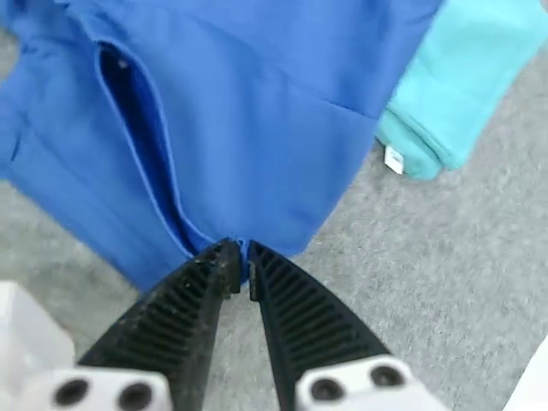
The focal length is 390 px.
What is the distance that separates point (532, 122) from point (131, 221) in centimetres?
35.5

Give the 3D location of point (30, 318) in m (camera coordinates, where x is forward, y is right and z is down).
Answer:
(0.144, -0.088, 0.043)

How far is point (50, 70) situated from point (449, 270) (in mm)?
314

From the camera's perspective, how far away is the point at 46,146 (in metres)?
0.16

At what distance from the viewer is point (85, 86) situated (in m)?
0.16

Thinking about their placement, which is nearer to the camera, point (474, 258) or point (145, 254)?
point (145, 254)

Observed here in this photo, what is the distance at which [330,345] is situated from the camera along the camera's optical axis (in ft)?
0.29

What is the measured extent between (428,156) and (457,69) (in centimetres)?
6.0

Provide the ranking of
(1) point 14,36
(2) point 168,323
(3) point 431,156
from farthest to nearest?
1. (3) point 431,156
2. (1) point 14,36
3. (2) point 168,323

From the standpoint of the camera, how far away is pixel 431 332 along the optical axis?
0.33 metres

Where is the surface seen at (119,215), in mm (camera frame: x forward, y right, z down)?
(180, -69, 7)

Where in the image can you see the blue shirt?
[215, 110]

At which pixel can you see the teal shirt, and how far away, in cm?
(453, 86), 25.7 cm

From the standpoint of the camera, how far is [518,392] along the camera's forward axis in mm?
422

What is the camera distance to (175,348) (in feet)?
0.29

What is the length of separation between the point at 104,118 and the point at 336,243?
162 millimetres

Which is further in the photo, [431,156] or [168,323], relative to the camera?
[431,156]

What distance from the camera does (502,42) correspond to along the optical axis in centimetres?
26.1

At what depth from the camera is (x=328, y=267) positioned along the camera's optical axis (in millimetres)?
261
